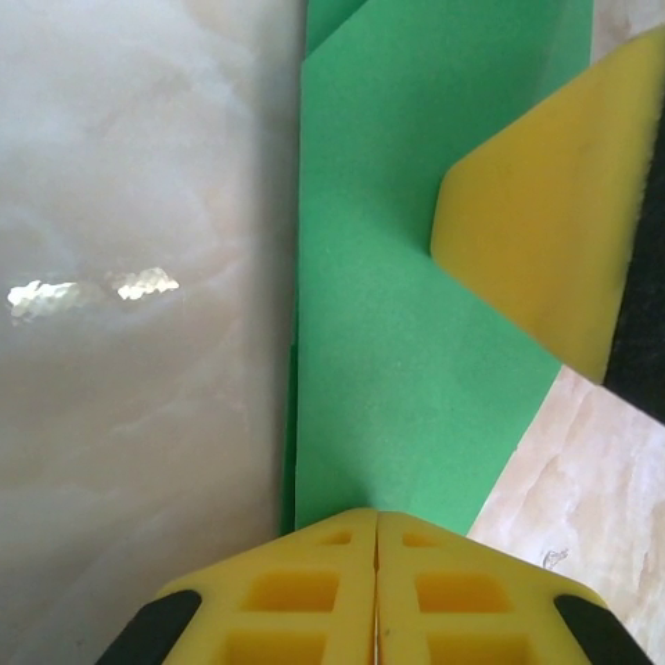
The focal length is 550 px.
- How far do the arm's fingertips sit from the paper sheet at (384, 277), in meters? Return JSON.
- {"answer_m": 0.044}
